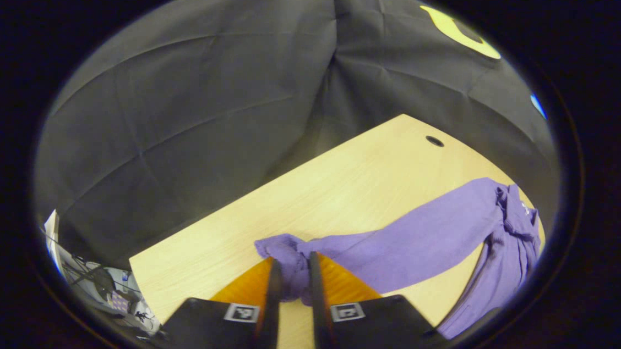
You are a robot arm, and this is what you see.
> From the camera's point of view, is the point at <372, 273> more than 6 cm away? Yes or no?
yes
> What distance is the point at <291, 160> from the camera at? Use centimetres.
approx. 88.0 cm
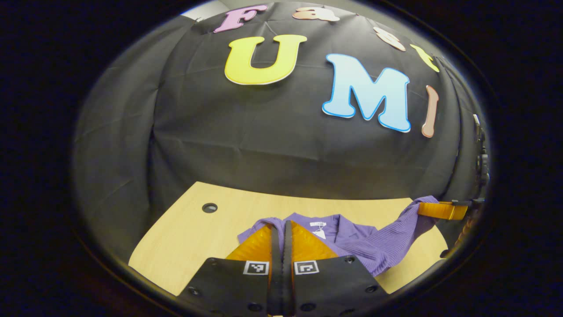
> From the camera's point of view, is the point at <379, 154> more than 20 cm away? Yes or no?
yes
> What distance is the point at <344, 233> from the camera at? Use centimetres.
approx. 37.6 cm
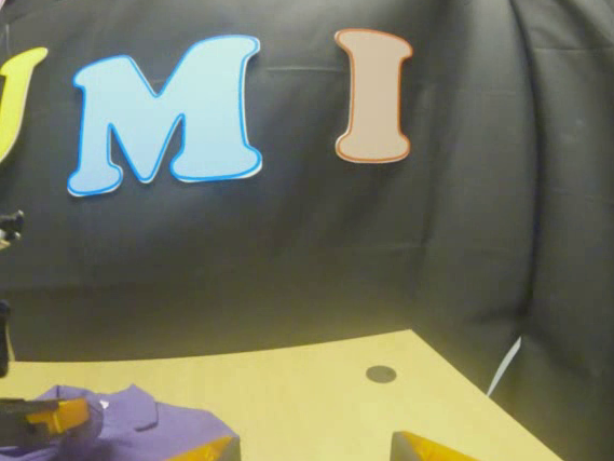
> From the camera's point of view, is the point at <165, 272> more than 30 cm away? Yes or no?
yes
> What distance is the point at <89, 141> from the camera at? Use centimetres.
approx. 48.9 cm
